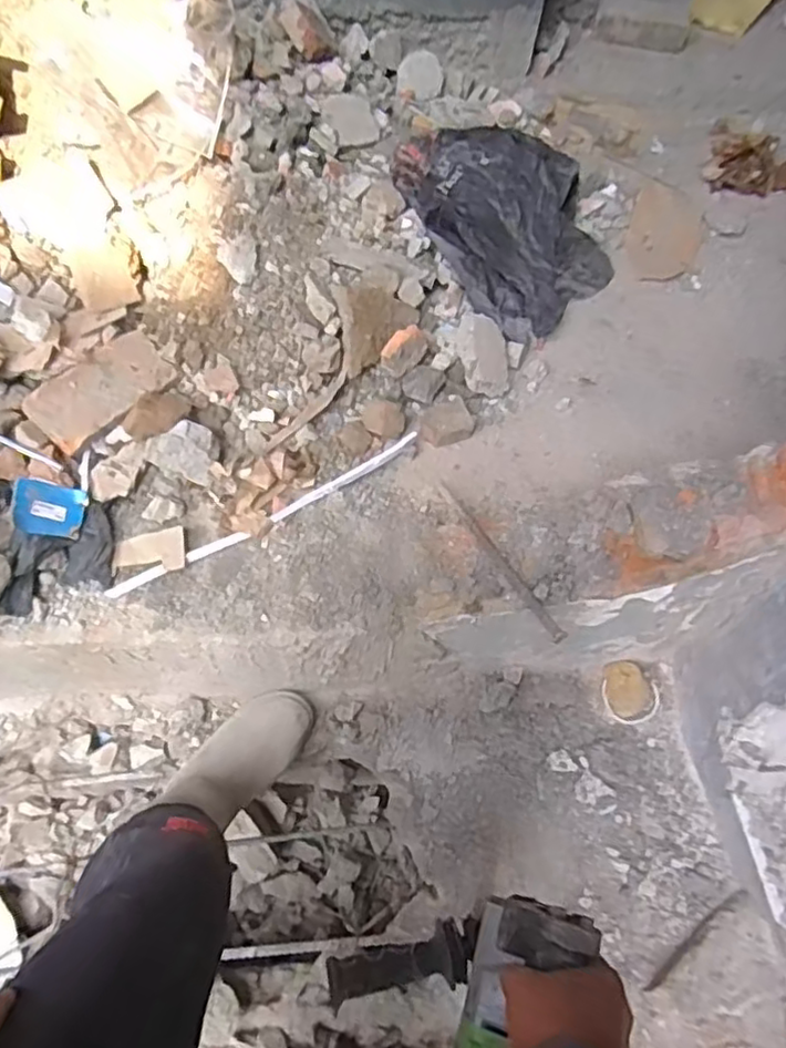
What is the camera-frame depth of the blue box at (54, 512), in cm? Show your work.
Edge pixels: (10, 505), (88, 505)
Real size across the view ≈ 10.5 cm
Size in the image = 88 − 10 = 78 px
Focal length ≈ 700 px
Distance = focal length × real size ÷ size in the image = 700 × 10.5 ÷ 78 = 94.2 cm
